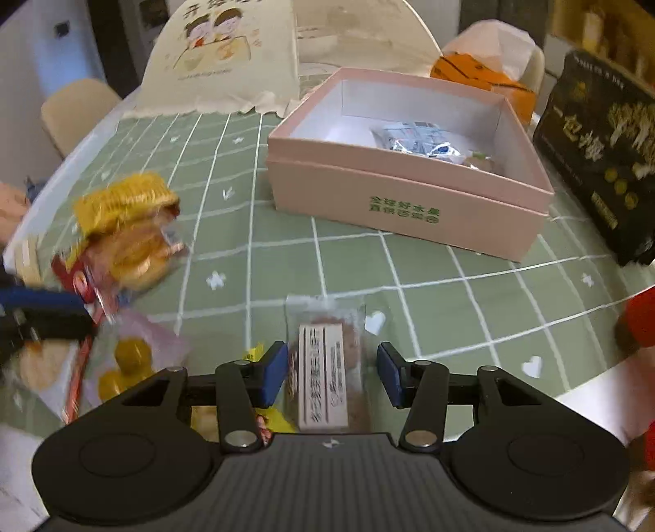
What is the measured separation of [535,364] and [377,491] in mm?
166

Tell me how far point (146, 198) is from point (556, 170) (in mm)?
453

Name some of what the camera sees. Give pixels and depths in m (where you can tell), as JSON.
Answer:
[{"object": "pink box", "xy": [405, 209], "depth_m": 0.200}, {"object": "cream mesh food cover", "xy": [221, 53]}, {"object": "black bag", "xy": [602, 164]}, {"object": "white label", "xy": [324, 368], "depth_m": 0.139}, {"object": "orange package", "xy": [483, 78], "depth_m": 0.302}]

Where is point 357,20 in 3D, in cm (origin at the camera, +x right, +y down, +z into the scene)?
(7.2, -66.3, 58.3)

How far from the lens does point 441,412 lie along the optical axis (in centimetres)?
6.6

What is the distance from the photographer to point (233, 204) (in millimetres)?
248

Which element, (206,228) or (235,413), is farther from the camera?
(206,228)

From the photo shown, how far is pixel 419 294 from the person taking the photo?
0.620ft

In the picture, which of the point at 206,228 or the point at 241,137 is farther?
the point at 241,137

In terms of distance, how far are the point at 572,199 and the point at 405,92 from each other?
22.7 cm

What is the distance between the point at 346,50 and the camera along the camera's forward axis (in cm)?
56.3

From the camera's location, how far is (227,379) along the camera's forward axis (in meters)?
0.084

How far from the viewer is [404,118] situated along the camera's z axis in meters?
0.323

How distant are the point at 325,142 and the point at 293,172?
3.5cm

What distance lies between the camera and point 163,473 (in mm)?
40

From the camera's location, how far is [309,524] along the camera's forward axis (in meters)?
0.034

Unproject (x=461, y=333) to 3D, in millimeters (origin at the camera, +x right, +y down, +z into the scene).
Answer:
(80, 34, 172)

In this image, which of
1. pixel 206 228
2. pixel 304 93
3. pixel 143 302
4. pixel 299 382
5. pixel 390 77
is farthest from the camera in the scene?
pixel 304 93
